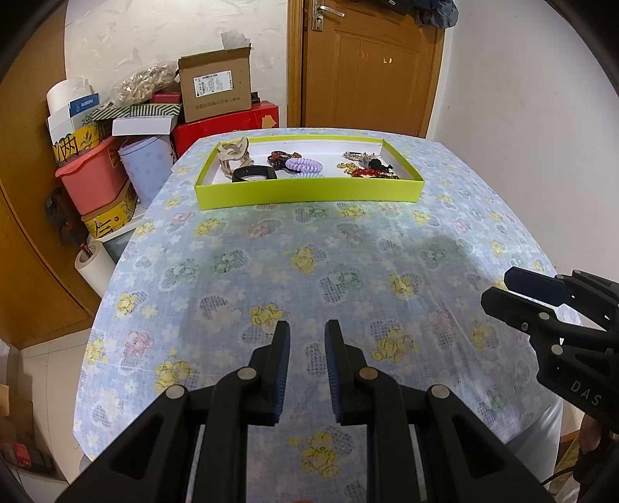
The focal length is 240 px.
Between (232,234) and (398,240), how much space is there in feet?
0.551

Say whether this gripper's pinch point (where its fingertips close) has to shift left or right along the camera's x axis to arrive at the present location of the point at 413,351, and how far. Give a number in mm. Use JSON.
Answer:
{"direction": "right", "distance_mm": 79}

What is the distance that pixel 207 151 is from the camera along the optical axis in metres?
0.383

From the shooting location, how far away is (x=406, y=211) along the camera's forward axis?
0.266 meters

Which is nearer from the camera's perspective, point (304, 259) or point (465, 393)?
point (465, 393)

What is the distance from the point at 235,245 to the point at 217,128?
705 millimetres

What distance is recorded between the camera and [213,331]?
16.2 centimetres

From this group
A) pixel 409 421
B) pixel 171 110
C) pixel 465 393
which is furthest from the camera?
pixel 171 110

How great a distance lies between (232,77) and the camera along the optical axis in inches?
23.17

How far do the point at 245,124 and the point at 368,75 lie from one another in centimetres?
64.9

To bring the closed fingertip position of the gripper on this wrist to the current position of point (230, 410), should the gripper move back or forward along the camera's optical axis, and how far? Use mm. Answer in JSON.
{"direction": "back", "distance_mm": 70}

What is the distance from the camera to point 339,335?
10.1cm

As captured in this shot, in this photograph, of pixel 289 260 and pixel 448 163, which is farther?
pixel 448 163

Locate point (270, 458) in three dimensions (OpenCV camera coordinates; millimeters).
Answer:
(-21, 113, 105)

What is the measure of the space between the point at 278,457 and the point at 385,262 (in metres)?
0.179

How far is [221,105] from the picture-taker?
0.648m

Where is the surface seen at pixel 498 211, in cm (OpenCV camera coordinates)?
(32.0, -9.0, 29.3)

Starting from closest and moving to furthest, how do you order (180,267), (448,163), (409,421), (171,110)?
(409,421) → (180,267) → (448,163) → (171,110)

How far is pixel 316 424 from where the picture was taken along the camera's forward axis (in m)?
0.122

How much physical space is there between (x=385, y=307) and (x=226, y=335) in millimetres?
123

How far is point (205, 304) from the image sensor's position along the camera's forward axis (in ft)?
0.577

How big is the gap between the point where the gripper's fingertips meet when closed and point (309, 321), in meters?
0.040

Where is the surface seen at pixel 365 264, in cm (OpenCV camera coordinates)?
(5.2, -0.2, 20.8)

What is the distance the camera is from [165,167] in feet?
2.112

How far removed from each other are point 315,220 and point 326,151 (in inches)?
7.20

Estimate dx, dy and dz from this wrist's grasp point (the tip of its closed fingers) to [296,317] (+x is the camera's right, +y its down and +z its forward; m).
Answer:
(-0.007, 0.003, 0.042)

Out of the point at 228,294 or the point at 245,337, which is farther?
the point at 228,294
